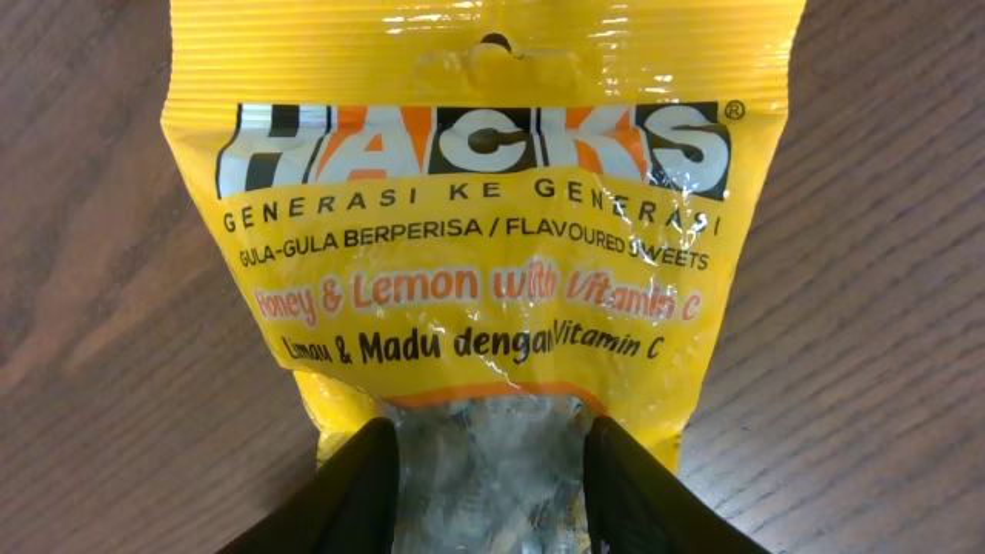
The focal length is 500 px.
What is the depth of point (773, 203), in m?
0.102
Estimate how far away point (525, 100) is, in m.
0.088
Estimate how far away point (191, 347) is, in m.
0.131
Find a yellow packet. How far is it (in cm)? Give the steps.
Position in the image: (473, 166)
Opposite edges: (213, 233), (745, 233)
Size in pixels = 745 - 213 = 532 px
Actual size ≈ 9.3 cm
Distance = focal length × actual size / size in pixels = 500 × 9.3 / 532 = 8.7 cm
